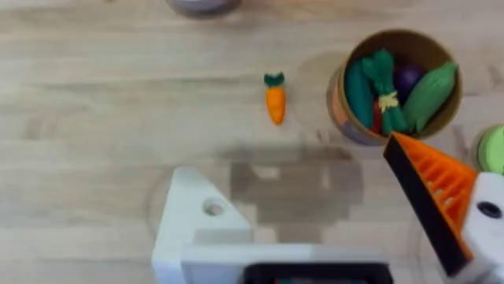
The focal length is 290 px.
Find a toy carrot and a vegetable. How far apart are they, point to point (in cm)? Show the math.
Toy carrot: at (273, 80), depth ≈ 43.0 cm
Vegetable: at (431, 91), depth ≈ 34.8 cm
Difference in the image plane ≈ 18.7 cm
Depth difference = 43.0 - 34.8 = 8.2 cm
Distance = √(difference in the image plane² + depth difference²) = √(18.7² + 8.2²) = 20.4 cm
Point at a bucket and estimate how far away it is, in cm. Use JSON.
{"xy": [412, 46], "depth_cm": 38.2}
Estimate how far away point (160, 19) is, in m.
0.503
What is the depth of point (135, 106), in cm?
46.7
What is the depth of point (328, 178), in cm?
42.6
